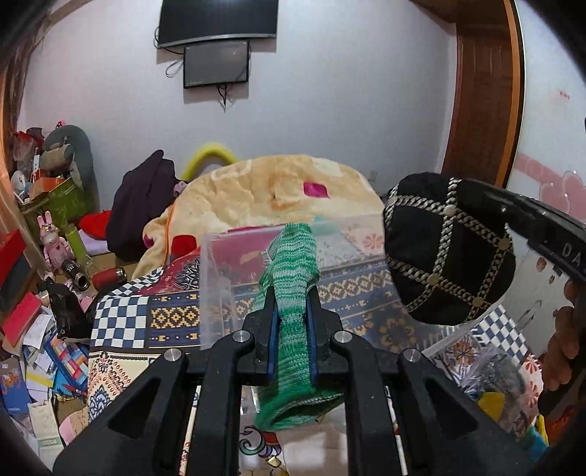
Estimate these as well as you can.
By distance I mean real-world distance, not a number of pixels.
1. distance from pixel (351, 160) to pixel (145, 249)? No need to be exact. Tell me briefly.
Around 1.6 m.
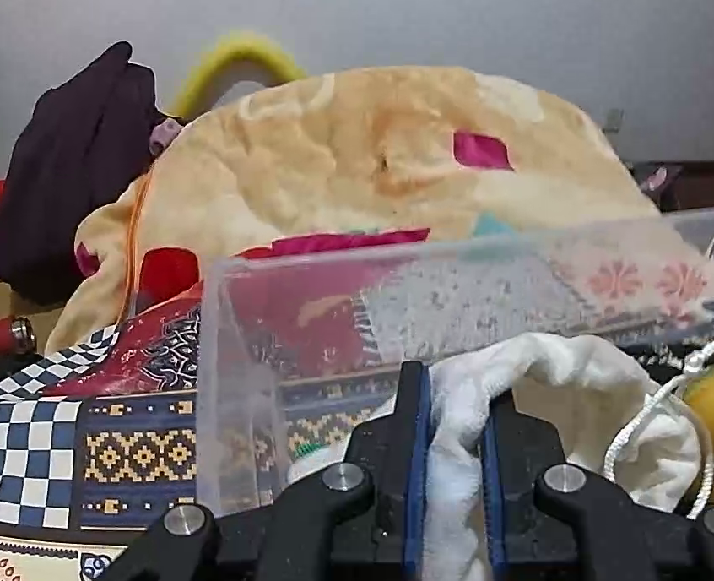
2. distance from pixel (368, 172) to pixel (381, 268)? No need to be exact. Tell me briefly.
Around 0.5 m.
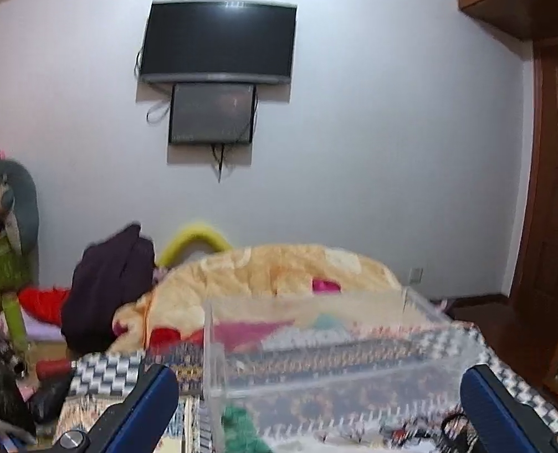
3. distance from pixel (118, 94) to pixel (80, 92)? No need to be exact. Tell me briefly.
Around 0.2 m.
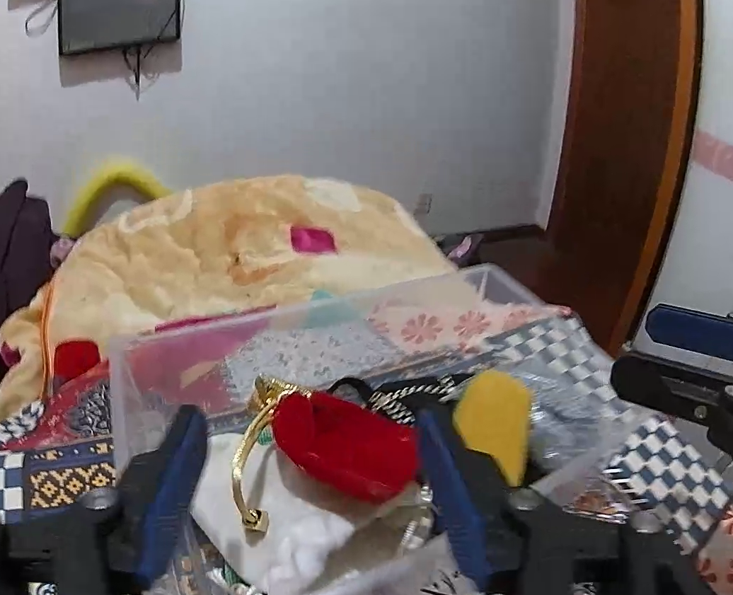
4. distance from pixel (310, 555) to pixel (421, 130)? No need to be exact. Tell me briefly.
Around 1.8 m.
